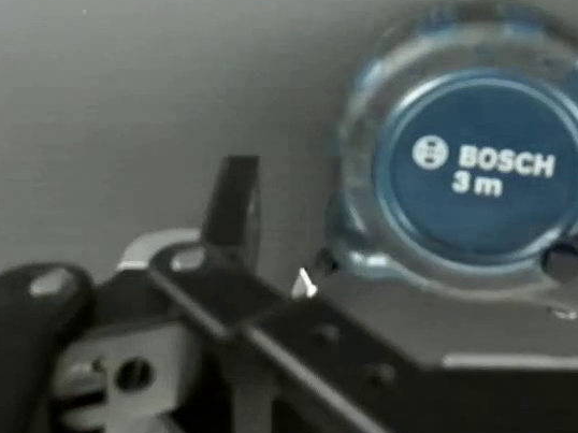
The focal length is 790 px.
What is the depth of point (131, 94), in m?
0.19
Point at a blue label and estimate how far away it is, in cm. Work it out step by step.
Position in the image: (481, 158)
Opposite edges: (475, 261), (485, 73)
Apparent span = sqrt((485 - 475)**2 + (261 - 73)**2) = 188 px
Real span ~ 3.8 cm
Depth = focal length * real span / apparent span = 790 * 3.8 / 188 = 16.0 cm
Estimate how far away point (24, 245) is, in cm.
20.8
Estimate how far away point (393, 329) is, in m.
0.20
